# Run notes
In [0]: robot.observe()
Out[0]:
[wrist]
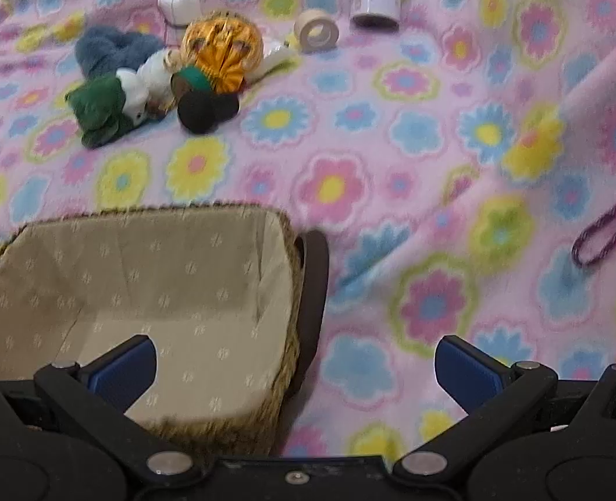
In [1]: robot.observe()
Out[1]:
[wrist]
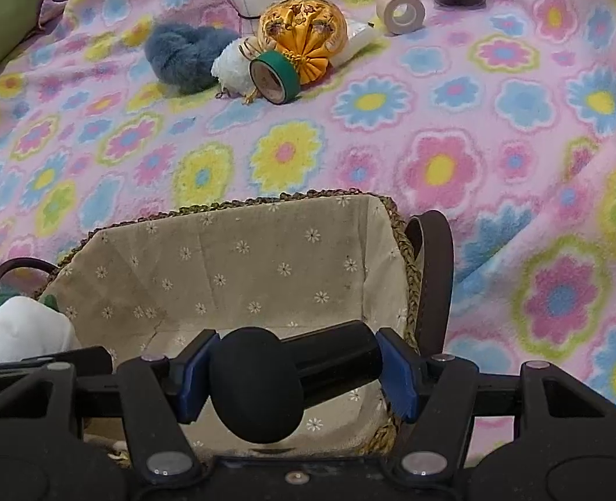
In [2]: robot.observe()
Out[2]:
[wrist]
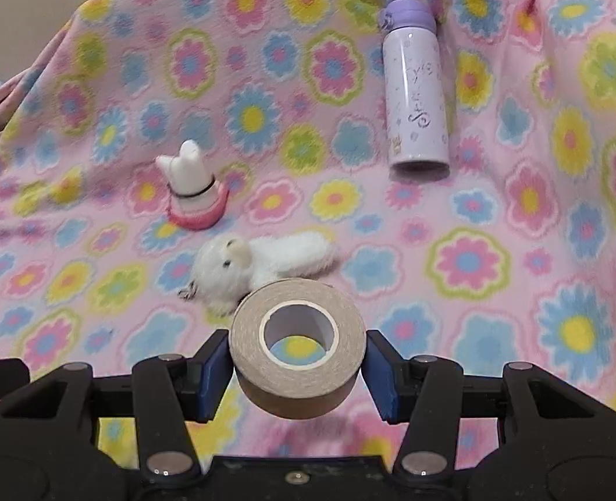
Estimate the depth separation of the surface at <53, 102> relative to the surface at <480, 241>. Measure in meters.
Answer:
about 0.147 metres
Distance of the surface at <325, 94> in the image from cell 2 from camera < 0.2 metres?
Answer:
no
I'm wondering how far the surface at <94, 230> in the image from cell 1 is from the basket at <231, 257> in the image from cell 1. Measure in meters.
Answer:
about 0.115 metres
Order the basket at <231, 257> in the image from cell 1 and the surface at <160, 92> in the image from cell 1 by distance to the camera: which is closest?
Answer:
the basket at <231, 257> in the image from cell 1
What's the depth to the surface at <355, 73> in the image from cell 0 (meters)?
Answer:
about 0.422 metres
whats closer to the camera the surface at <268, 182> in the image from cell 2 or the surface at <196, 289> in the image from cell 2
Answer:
the surface at <196, 289> in the image from cell 2
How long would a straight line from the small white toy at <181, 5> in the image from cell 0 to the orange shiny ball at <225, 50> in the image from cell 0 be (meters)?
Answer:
about 0.130 metres
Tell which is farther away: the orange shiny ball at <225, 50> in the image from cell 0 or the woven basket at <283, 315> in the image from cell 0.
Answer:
the orange shiny ball
